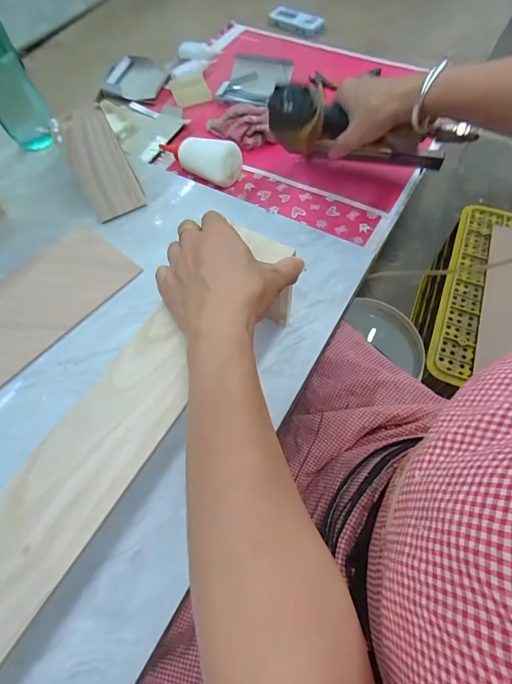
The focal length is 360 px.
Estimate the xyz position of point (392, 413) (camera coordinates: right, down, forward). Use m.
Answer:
(0.166, 0.087, 0.443)

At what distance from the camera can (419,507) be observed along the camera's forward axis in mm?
171

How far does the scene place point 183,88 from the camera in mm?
738

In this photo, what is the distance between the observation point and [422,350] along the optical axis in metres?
0.797

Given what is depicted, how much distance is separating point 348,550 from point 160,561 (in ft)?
0.565

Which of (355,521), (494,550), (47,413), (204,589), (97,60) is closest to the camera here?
(494,550)

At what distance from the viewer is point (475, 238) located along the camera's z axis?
3.313 feet

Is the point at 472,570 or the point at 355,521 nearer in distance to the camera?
the point at 472,570

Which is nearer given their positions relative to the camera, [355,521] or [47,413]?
[355,521]

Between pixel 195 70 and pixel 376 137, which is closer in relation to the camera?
pixel 376 137

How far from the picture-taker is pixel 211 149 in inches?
22.43

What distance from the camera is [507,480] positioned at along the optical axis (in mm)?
132

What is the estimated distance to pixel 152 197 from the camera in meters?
0.560

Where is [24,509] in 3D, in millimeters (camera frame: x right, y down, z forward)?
(-152, 110, 238)

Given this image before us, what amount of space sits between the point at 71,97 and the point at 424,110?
0.880 meters

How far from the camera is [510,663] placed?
0.360 ft

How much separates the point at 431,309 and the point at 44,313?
3.067 feet

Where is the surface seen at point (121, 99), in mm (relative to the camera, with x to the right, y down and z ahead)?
(-275, -494, 743)

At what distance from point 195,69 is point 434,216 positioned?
4.163ft

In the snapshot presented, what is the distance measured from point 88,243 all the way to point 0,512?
38.9cm

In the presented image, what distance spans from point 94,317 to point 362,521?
38.4 cm

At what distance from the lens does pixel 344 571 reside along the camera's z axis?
30.5 centimetres

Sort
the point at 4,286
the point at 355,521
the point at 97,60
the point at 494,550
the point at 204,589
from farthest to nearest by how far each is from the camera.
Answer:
the point at 97,60 → the point at 4,286 → the point at 355,521 → the point at 204,589 → the point at 494,550
